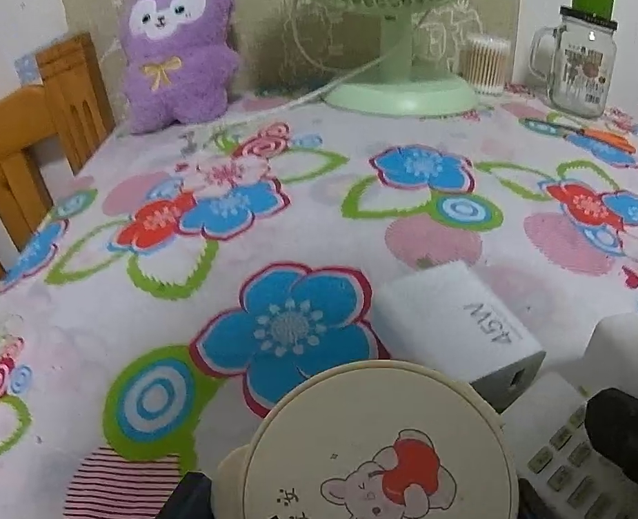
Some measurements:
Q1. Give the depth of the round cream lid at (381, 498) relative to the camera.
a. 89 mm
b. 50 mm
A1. a

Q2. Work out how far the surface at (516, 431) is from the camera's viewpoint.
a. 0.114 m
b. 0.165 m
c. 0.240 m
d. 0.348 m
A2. a

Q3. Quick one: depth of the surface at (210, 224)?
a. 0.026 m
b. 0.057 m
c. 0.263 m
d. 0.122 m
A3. c

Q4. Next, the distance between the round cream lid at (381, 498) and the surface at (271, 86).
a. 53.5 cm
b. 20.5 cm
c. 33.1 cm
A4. a

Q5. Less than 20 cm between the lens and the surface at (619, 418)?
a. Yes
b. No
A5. a

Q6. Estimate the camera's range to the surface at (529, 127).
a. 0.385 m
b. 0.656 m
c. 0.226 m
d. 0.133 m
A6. a

